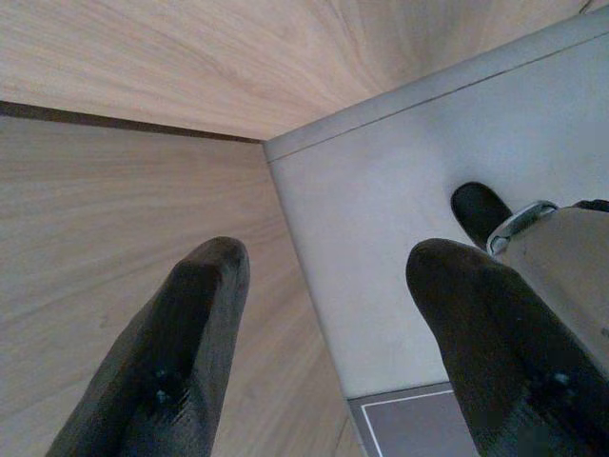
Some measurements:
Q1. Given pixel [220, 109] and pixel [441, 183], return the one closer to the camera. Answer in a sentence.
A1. Pixel [220, 109] is nearer the lens.

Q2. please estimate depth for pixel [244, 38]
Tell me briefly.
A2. Approximately 11.0 in.

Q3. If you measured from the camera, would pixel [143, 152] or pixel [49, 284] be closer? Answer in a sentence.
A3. Pretty sure it's pixel [49, 284].

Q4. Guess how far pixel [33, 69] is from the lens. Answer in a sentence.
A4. I'd estimate 9.1 in.

